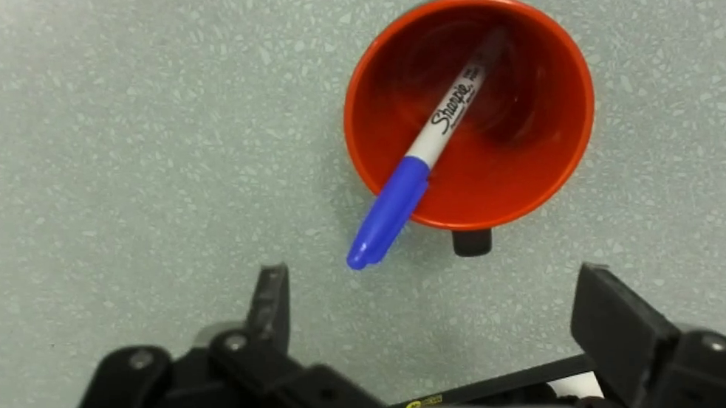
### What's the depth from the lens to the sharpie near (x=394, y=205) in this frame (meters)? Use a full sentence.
The estimated depth of the sharpie near (x=394, y=205) from the camera is 0.207 meters.

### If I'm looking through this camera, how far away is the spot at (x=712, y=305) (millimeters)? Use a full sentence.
From the lens, the spot at (x=712, y=305) is about 318 millimeters away.

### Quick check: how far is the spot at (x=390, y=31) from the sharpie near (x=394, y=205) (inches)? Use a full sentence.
The segment joining the spot at (x=390, y=31) and the sharpie near (x=394, y=205) has a length of 2.5 inches.

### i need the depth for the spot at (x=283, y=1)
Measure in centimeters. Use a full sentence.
The z-distance from the camera to the spot at (x=283, y=1) is 27.7 centimeters.

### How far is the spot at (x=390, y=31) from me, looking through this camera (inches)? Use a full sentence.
Relative to the camera, the spot at (x=390, y=31) sits at a depth of 7.6 inches.

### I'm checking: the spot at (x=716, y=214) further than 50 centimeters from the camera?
No.

